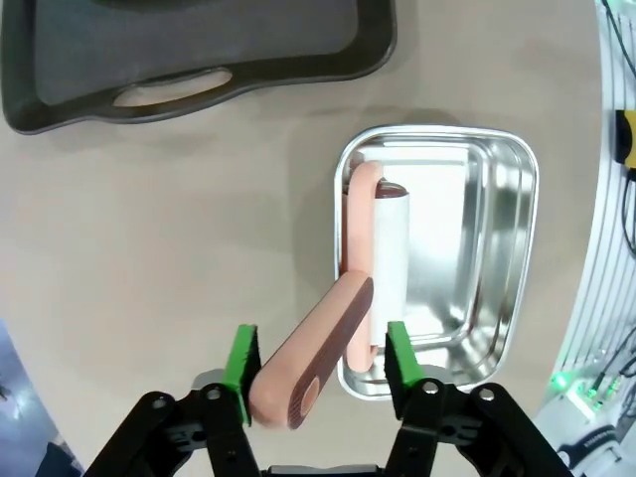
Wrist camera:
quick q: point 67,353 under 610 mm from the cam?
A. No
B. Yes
B
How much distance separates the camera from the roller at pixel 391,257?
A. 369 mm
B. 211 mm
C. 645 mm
B
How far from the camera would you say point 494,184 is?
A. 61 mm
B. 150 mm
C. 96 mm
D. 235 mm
D
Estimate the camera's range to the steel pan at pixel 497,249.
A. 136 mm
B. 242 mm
B
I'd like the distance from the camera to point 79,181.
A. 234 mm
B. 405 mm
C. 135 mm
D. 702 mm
A
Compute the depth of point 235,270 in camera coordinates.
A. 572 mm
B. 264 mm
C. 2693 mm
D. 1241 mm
B
